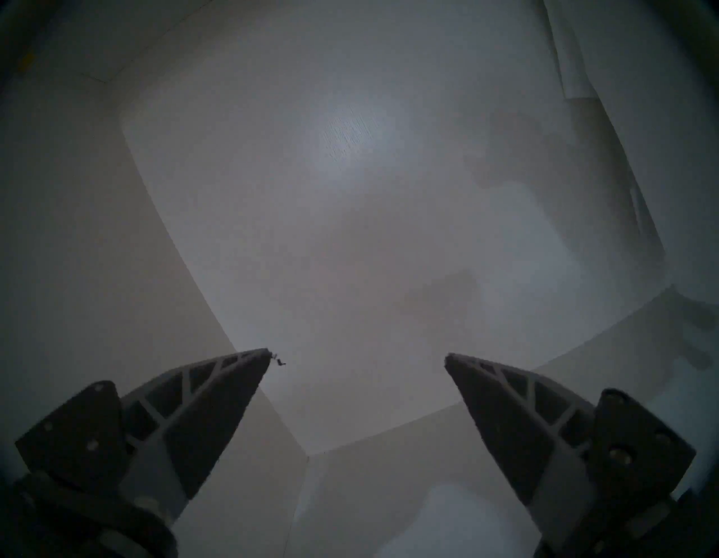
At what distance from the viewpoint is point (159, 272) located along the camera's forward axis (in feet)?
1.477

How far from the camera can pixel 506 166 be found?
45.2cm

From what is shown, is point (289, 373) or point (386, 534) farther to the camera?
point (289, 373)

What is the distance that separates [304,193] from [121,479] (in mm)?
480

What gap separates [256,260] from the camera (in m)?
0.512

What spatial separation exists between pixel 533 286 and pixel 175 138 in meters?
0.741

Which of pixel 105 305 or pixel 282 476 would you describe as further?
pixel 282 476

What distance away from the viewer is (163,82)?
0.432 metres

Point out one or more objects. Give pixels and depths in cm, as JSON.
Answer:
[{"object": "white back panel", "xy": [349, 195], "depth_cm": 47.6}]

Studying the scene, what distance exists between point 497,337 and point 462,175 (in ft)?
1.048

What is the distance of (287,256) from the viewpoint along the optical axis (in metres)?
0.507

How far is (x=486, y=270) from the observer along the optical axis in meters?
0.496

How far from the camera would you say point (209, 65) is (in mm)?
424

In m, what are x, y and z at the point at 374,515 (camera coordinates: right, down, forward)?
(0.028, 0.412, 0.426)

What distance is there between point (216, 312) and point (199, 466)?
535 millimetres

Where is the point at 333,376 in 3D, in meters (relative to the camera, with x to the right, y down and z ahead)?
(-0.052, 0.202, 0.566)

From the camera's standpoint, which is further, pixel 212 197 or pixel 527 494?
pixel 212 197

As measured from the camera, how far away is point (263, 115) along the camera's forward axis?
1.470 feet
